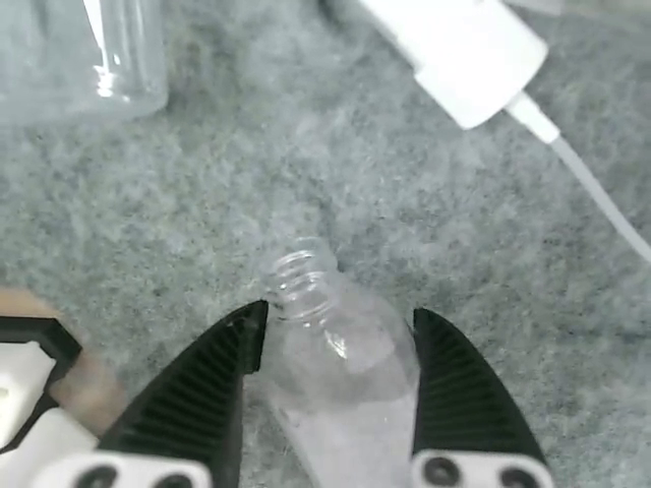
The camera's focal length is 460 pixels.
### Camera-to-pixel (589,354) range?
Approximately 5.8 inches.

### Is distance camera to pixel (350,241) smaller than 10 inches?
Yes.

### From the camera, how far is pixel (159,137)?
Approximately 4.7 inches.

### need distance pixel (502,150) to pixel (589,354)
Approximately 3.0 inches.

